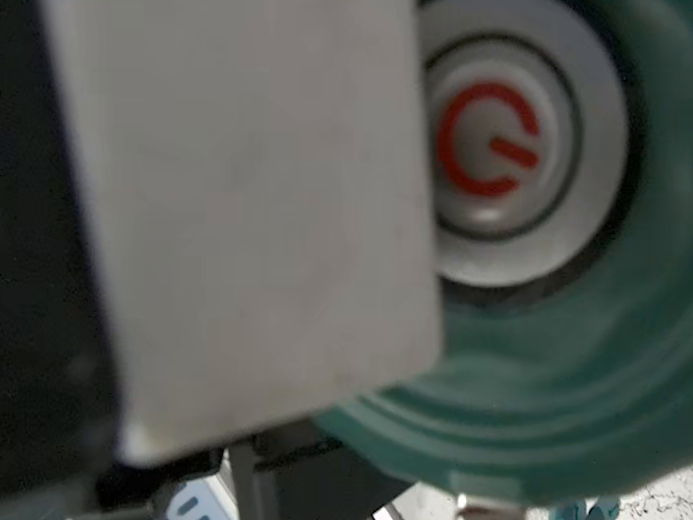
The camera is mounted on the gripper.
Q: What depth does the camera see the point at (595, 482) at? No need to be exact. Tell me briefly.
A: In camera coordinates, the point at (595, 482) has a depth of 7 cm.
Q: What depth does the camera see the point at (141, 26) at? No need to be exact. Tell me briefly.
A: In camera coordinates, the point at (141, 26) has a depth of 4 cm.
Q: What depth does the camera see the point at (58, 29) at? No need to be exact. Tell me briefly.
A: In camera coordinates, the point at (58, 29) has a depth of 4 cm.
